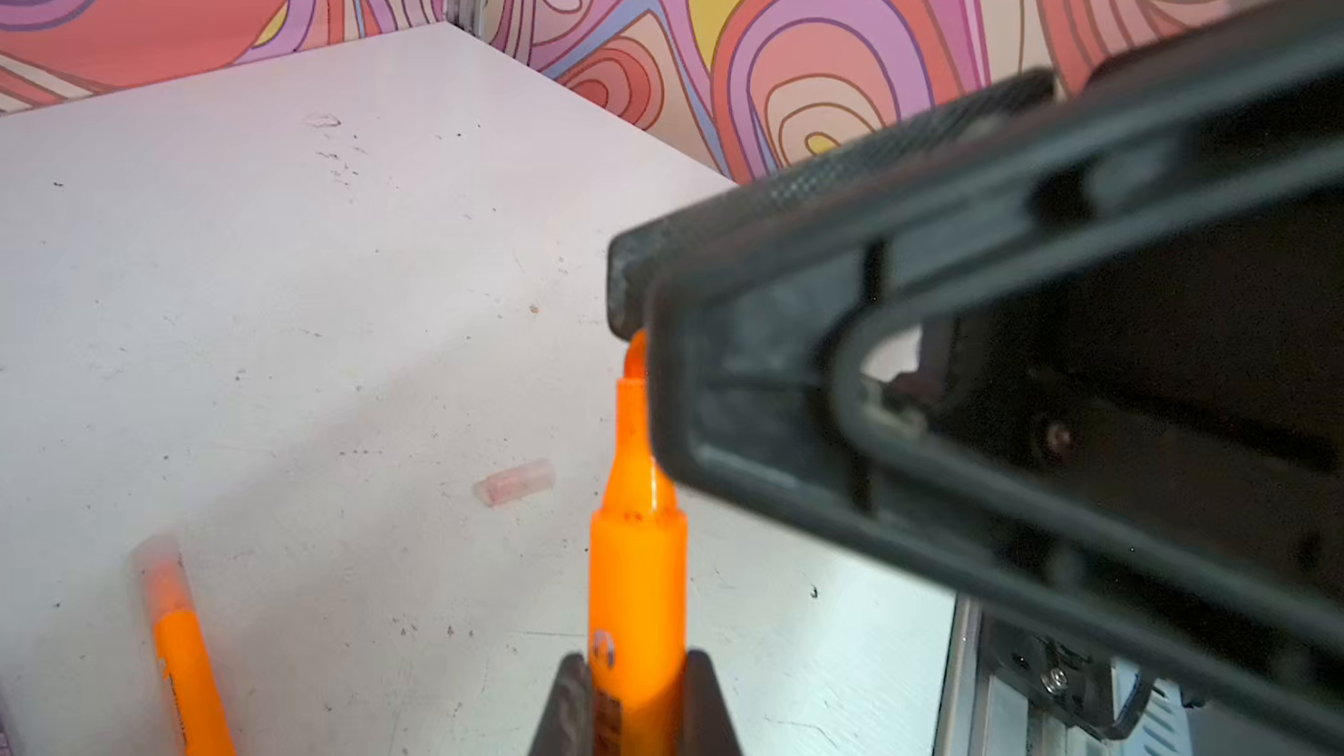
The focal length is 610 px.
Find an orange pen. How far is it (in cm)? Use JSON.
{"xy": [640, 522], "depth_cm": 8.7}
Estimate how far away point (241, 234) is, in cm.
42.1
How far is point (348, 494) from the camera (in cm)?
31.1
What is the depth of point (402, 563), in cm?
29.3
